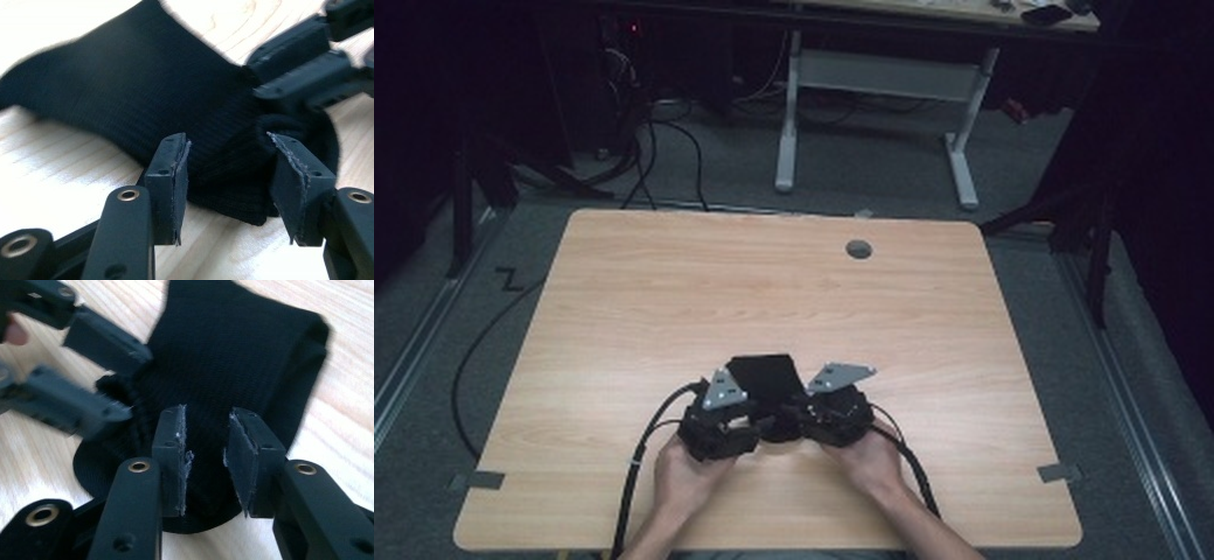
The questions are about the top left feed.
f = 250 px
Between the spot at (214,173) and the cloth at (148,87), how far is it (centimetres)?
4.5 cm.
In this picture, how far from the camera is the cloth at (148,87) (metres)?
0.107 m.
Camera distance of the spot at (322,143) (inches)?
3.9 in.
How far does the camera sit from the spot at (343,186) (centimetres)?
12.7 cm.
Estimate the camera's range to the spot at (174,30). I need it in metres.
0.124 m.
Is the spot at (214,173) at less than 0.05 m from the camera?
No.
